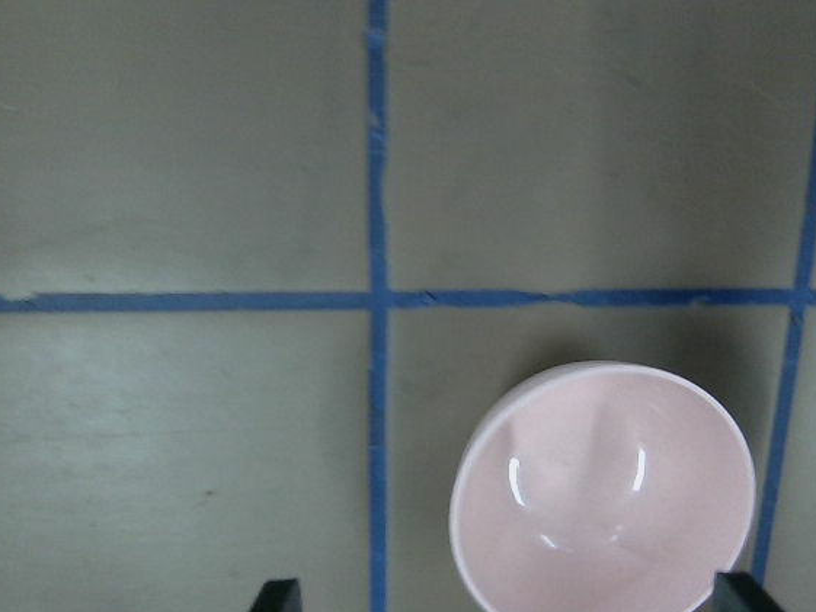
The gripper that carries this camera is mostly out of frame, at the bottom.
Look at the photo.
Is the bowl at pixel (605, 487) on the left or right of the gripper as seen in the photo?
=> Right
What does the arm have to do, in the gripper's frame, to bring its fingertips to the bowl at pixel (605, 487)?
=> Right by 0.076 m / down by 0.044 m / forward by 0.228 m
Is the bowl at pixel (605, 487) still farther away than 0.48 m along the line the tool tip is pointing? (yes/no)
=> No
